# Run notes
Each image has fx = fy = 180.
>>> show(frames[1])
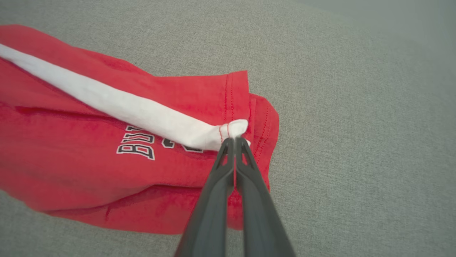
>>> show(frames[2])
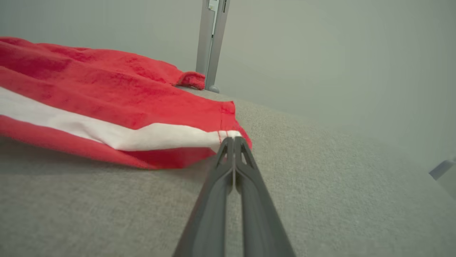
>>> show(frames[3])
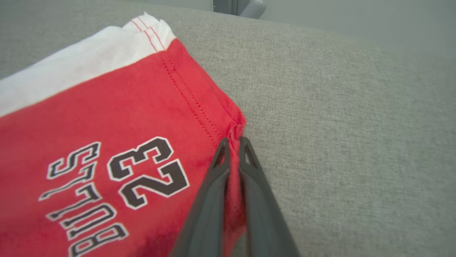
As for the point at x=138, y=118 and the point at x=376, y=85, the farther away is the point at x=376, y=85.
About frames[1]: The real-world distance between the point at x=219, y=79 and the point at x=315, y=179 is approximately 13.2 centimeters.
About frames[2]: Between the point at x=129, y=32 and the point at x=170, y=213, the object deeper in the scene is the point at x=129, y=32.
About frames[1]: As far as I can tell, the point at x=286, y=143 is 18.2 centimeters from the camera.
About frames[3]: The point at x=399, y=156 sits 12.7 centimeters from the camera.
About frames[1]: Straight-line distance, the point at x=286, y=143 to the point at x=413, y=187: 14.9 centimeters.
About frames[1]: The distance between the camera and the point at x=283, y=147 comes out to 18.0 centimeters.
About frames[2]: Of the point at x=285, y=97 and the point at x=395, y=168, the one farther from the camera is the point at x=285, y=97.
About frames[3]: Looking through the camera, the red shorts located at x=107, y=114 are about 12.3 centimeters away.
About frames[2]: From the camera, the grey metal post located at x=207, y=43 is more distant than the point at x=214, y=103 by 32.4 centimeters.
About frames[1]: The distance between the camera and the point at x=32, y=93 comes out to 12.9 centimeters.
